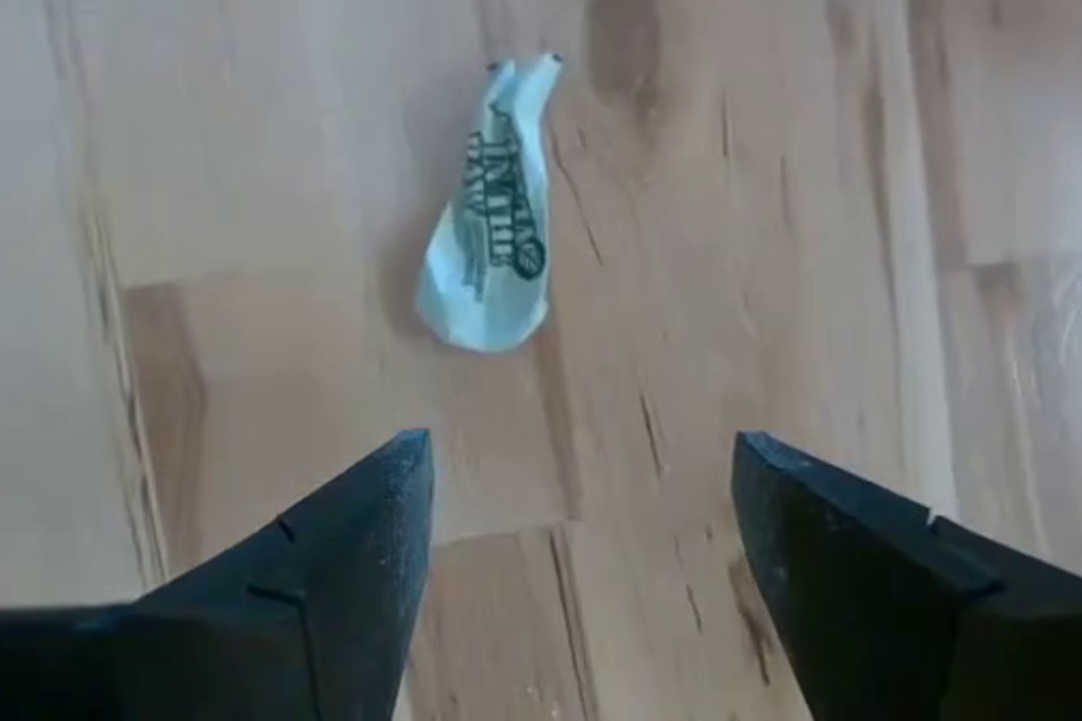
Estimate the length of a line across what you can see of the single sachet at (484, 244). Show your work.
Real size ≈ 5.9 cm
Endpoints: (479, 351), (494, 65)
Size in pixels = √((494 − 479)² + (351 − 65)²) = 286 px
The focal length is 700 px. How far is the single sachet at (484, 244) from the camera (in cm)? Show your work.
Distance = focal length × real size ÷ size in pixels = 700 × 5.9 ÷ 286 = 14.4 cm
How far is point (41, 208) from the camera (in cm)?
13.9
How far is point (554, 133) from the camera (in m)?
0.148
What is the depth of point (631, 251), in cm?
15.1
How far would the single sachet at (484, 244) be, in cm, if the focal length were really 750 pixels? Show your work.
Distance = focal length × real size ÷ size in pixels = 750 × 5.9 ÷ 286 = 15.5 cm
